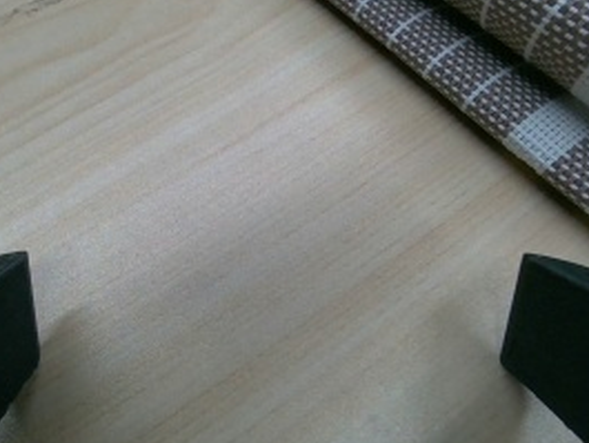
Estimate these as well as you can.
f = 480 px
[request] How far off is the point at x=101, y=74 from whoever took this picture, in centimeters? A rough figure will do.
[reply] 12
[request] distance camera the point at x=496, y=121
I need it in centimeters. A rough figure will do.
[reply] 12
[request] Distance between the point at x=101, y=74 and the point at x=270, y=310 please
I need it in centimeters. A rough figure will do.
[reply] 8
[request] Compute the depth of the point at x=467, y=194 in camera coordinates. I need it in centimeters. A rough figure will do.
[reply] 12
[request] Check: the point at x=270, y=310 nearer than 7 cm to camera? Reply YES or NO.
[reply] NO
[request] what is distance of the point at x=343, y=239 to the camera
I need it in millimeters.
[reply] 111
